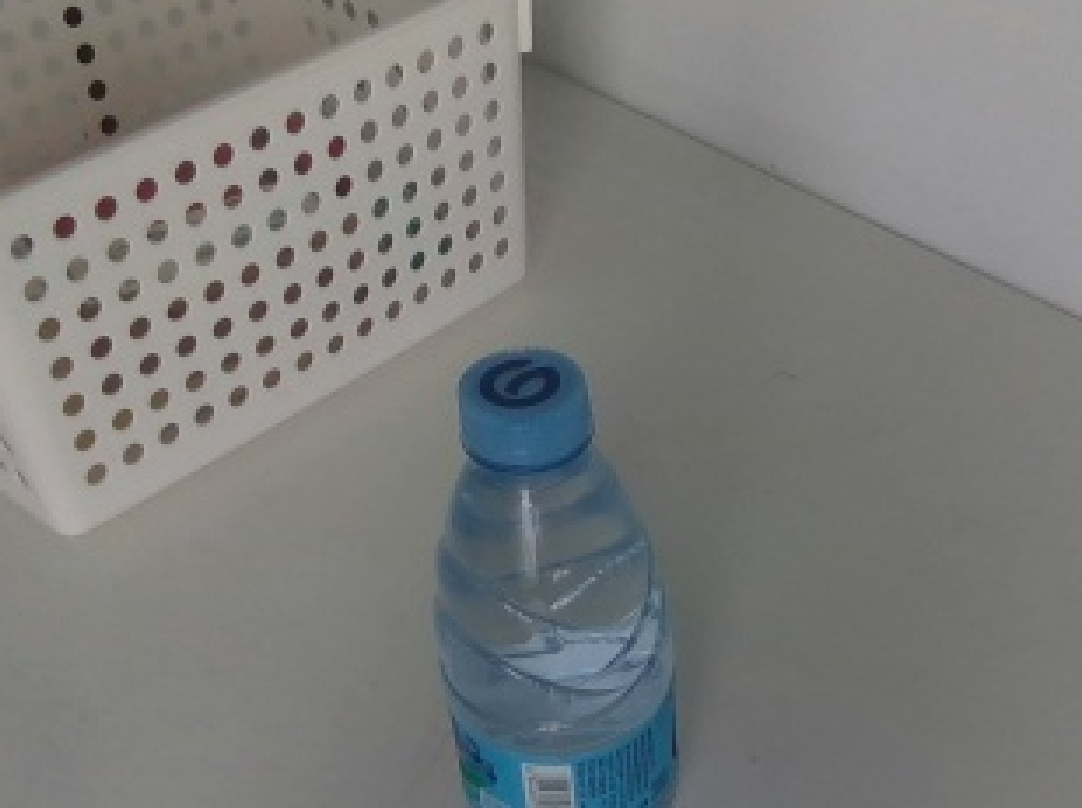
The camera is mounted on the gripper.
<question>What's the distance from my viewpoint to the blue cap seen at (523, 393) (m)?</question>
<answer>0.38 metres.</answer>
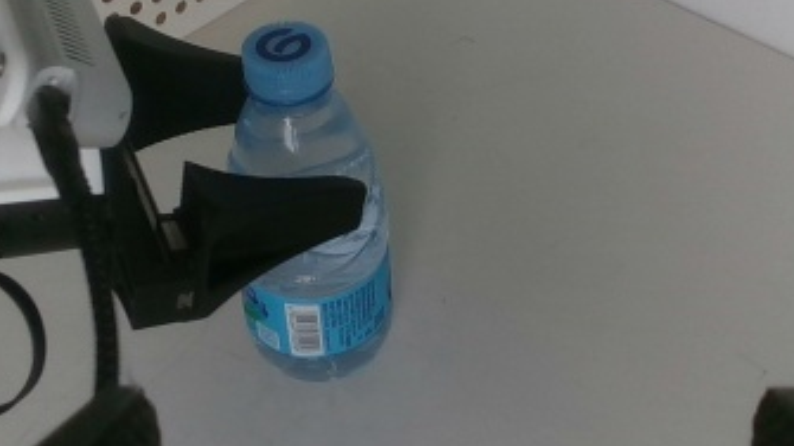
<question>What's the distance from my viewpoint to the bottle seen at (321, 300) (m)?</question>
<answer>0.43 metres.</answer>
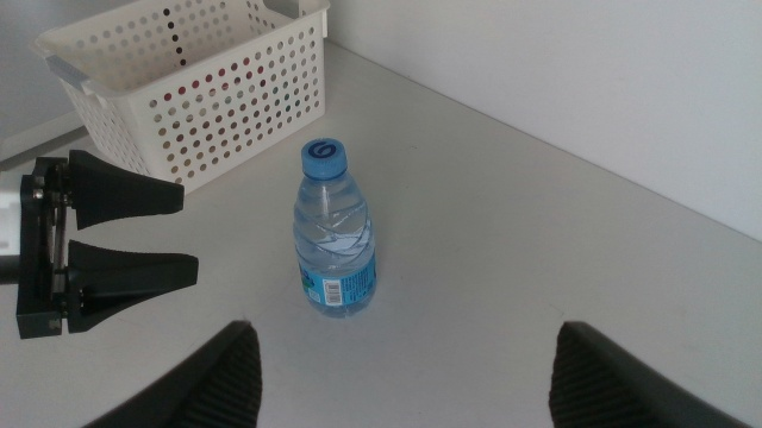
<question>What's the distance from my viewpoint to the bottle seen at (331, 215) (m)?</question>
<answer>0.40 metres.</answer>
